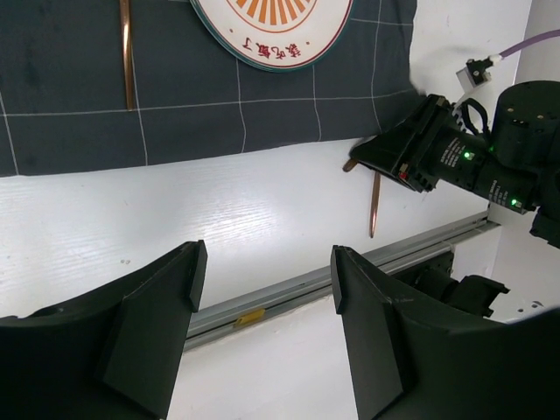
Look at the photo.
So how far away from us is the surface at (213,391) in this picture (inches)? 17.4
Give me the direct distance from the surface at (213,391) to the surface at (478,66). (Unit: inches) 19.9
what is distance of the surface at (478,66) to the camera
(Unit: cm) 38.2
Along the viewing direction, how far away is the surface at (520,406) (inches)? 1.6
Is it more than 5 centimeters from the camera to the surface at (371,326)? yes
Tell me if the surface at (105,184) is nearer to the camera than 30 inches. yes
